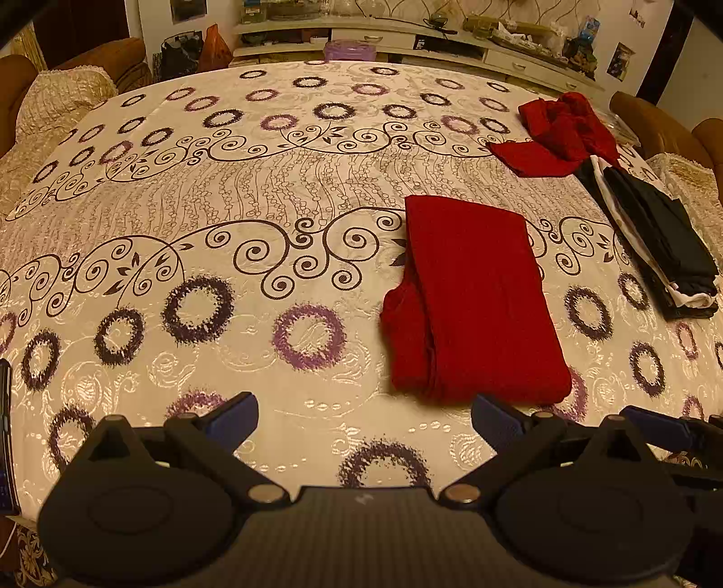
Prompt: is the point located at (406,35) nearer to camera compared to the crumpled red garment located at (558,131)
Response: nope

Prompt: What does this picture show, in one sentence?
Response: A gripper reaches over a broad surface covered in a cream cloth with rings and swirls, where a folded red garment lies near another crumpled red one and a stack of dark and white clothes.

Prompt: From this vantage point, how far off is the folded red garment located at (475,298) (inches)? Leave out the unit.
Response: 10.1

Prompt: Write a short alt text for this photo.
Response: Gripper facing clothes on patterned cloth

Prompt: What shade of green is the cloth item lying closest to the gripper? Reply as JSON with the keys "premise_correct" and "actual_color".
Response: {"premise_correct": false, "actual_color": "red"}

